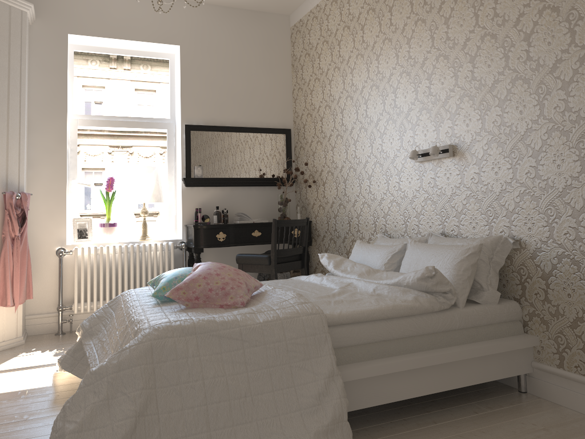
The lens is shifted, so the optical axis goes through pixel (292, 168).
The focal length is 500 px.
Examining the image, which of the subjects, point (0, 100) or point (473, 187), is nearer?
point (473, 187)

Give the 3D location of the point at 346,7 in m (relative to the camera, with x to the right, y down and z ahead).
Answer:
(0.44, -1.31, 4.10)

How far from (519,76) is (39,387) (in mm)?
2994

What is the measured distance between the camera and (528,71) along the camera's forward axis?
246cm

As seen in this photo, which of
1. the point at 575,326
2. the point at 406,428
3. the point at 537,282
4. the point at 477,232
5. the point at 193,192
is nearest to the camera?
the point at 406,428

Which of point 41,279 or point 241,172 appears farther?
point 241,172

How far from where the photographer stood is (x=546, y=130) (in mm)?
2359

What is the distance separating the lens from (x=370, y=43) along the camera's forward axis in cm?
376

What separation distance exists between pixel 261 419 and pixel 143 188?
9.73ft

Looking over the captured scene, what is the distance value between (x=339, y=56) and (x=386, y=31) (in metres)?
0.69

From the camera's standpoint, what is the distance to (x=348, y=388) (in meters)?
2.01

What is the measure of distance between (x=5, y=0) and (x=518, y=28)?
11.5ft

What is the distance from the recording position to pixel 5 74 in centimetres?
372

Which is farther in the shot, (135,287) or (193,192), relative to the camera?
(193,192)

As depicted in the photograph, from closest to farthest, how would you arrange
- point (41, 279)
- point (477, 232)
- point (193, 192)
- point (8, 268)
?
point (477, 232), point (8, 268), point (41, 279), point (193, 192)

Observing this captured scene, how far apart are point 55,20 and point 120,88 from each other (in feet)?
2.55

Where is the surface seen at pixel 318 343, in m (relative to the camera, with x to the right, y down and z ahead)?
(0.10, 0.67, 1.93)

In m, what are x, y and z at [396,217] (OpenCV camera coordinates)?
(0.71, 0.33, 3.45)

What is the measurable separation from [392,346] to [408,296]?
0.26 metres

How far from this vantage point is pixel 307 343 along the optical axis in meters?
1.91

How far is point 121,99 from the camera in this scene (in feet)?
15.4

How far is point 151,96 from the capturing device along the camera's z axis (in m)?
4.81

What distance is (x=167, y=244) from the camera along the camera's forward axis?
4307 millimetres
